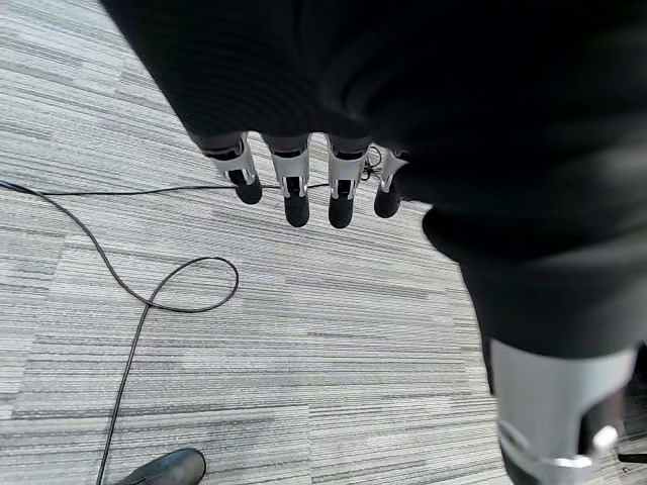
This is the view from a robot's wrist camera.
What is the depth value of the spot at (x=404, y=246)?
Approximately 37.9 in.

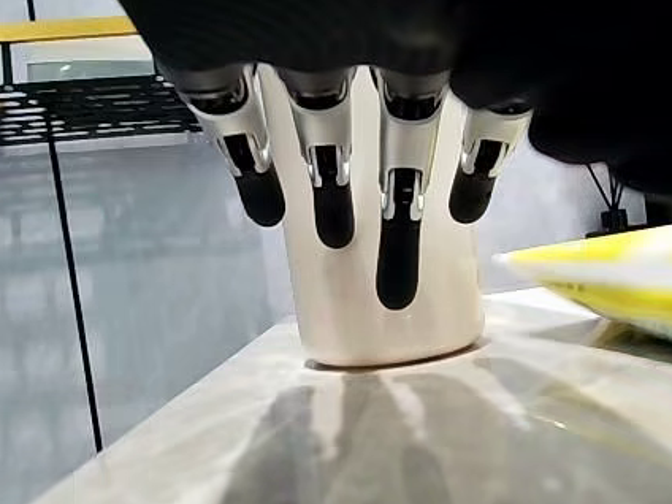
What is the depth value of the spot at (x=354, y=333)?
Approximately 7.4 in.

